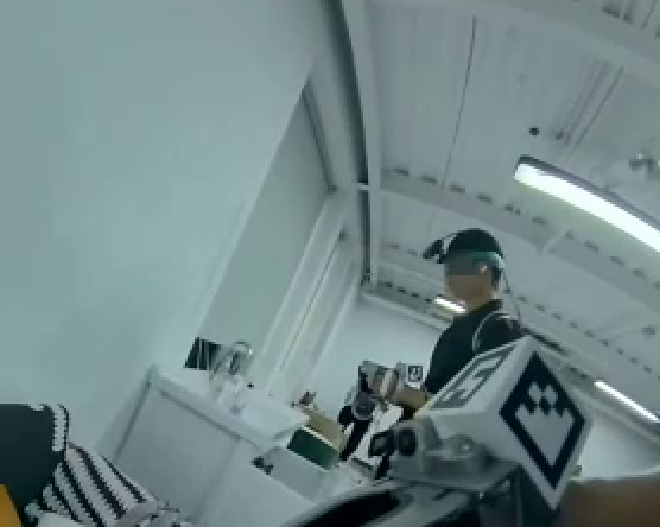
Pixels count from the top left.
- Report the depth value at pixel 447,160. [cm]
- 322.6 cm.
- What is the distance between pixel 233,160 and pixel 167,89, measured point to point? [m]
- 0.475 m.
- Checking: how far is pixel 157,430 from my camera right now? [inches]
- 43.4 in.
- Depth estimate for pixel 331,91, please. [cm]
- 235.7 cm.
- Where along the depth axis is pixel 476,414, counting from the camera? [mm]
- 190 mm.
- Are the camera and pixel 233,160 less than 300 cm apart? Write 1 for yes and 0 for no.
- 1
